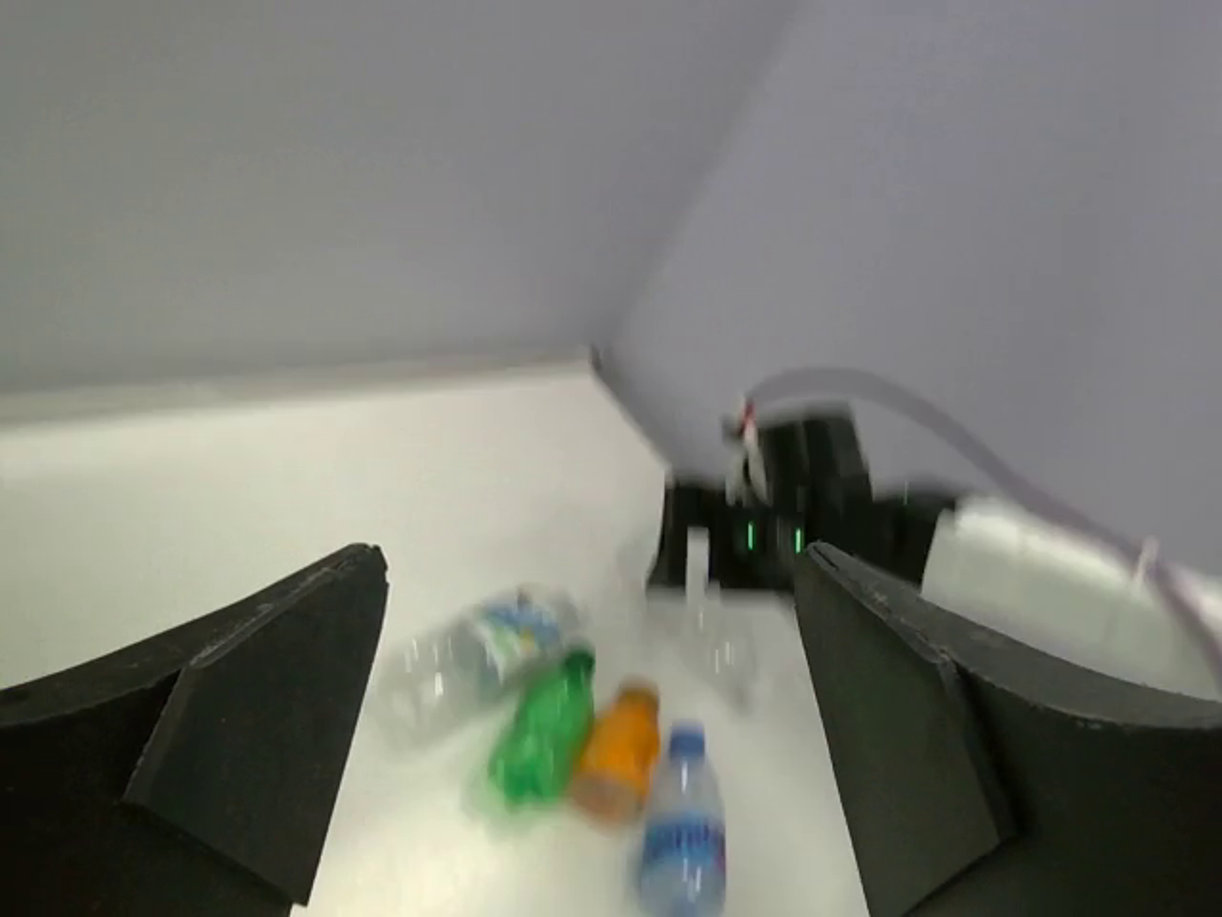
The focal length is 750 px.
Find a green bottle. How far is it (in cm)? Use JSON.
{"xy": [537, 753], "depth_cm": 55.8}
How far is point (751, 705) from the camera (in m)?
0.763
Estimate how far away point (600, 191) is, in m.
0.827
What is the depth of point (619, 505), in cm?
88.6
